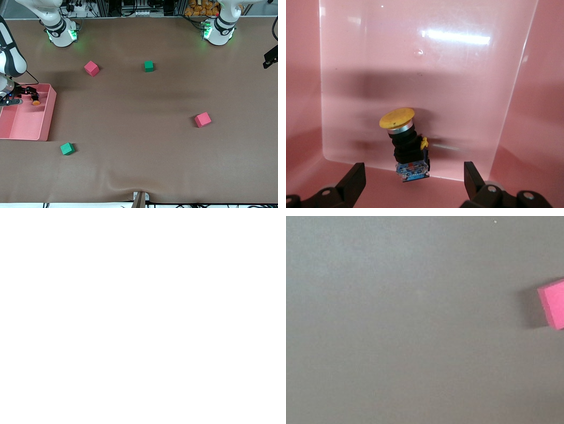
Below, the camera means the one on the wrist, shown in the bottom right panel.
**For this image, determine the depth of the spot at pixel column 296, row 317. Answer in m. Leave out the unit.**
0.656

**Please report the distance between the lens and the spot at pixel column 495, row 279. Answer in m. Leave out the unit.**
0.613

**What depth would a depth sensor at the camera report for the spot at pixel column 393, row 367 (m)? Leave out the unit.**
0.644

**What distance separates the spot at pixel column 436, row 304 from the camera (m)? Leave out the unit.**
0.627

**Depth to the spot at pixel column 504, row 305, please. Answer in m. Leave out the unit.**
0.614

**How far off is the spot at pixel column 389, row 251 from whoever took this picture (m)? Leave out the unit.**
0.630

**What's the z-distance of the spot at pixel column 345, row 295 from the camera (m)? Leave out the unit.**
0.644

